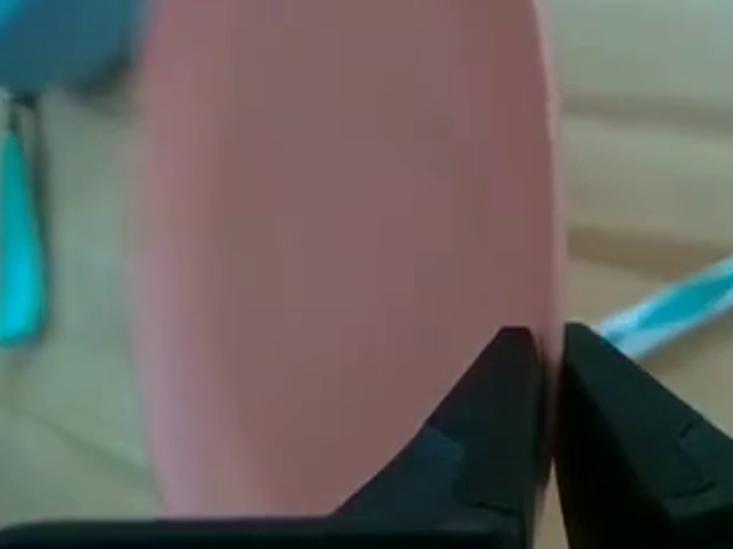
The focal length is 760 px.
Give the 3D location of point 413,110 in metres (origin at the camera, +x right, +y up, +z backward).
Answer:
(0.009, 0.030, -0.135)

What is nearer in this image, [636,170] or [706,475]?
[706,475]

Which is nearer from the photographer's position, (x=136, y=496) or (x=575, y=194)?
(x=575, y=194)

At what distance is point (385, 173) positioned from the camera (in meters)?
0.143

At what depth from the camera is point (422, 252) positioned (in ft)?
0.444

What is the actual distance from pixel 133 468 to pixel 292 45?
0.621 ft

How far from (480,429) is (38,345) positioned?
30.9 cm

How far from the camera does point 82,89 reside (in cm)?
38.3

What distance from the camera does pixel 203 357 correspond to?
196 mm

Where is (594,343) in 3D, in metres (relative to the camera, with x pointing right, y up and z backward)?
(0.029, -0.009, -0.095)

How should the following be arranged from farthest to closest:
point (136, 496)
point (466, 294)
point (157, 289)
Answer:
1. point (136, 496)
2. point (157, 289)
3. point (466, 294)

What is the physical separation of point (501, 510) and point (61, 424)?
295mm

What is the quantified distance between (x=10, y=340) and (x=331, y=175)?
0.231 metres

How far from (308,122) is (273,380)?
5.8 cm

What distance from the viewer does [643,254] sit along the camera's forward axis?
207 mm

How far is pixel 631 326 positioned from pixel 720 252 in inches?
1.28

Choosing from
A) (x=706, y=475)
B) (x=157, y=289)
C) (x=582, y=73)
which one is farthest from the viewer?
(x=582, y=73)

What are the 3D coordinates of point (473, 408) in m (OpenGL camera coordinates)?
(0.011, -0.014, -0.077)

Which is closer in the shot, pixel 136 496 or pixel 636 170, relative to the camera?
pixel 636 170

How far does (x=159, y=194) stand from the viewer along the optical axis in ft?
0.670

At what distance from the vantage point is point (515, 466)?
2.59 inches

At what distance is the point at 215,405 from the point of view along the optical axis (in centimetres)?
19.0

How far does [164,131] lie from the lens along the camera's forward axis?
0.658 ft
